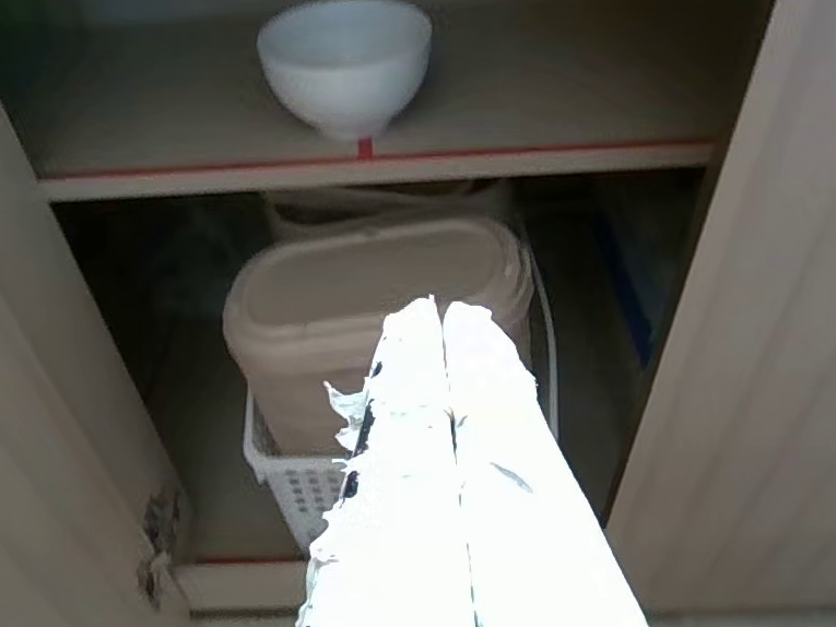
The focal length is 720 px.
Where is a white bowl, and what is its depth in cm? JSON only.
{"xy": [343, 44], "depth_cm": 49.8}
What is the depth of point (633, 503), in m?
0.560
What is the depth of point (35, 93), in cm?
56.3
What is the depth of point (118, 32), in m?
0.645
